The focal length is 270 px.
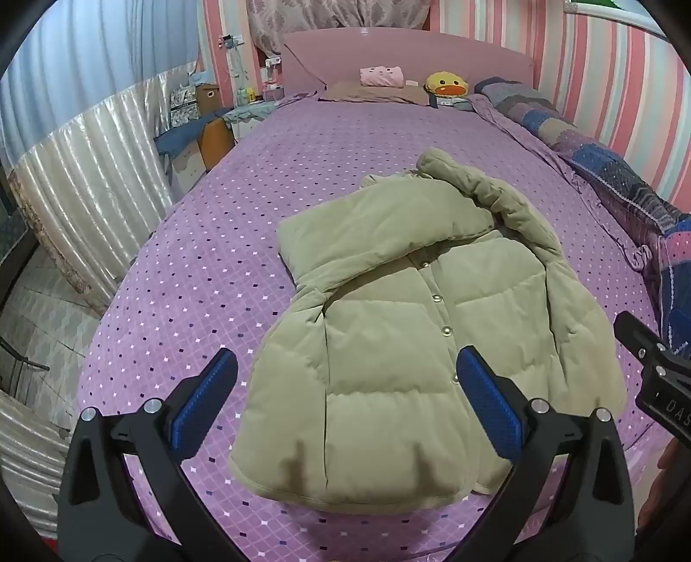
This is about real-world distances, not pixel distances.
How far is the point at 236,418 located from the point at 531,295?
450mm

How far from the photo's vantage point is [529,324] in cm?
29.9

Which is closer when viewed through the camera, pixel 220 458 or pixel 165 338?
pixel 220 458

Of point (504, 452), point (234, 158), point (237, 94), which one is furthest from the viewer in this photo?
point (237, 94)

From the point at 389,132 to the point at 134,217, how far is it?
1.361 m

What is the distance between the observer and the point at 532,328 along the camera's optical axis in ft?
0.966

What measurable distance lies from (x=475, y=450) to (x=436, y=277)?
25.4 centimetres

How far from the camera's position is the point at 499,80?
4.183 feet

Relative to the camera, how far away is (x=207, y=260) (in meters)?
0.493

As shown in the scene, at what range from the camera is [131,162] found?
977mm

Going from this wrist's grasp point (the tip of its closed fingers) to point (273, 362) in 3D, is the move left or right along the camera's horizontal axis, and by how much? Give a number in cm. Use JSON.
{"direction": "left", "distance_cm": 7.3}

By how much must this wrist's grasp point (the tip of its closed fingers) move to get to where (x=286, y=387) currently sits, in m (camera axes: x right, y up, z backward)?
(-0.057, -0.072, -0.114)

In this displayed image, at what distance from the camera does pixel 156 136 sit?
132.4cm

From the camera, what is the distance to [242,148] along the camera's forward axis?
93.4 cm

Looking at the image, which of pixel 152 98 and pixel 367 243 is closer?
pixel 367 243

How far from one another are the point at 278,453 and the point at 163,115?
205.8 centimetres

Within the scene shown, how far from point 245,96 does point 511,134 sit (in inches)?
70.92

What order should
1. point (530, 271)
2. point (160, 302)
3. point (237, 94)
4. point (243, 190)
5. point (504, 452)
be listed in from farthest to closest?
point (237, 94)
point (243, 190)
point (160, 302)
point (530, 271)
point (504, 452)

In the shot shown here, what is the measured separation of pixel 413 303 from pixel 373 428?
177 mm

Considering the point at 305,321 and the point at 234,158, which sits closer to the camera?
the point at 305,321

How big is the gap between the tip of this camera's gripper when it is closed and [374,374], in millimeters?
173

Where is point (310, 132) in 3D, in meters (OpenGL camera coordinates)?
(-0.144, 0.620, -0.999)

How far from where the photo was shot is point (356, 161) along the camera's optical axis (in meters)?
0.780

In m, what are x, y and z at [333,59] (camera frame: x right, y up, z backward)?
(-0.076, 1.517, -1.368)

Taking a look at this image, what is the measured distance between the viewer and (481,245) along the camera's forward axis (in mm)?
416

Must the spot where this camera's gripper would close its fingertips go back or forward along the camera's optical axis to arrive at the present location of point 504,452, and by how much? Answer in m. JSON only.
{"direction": "back", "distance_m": 0.068}

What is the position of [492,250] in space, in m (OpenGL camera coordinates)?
(0.251, 0.049, -0.403)
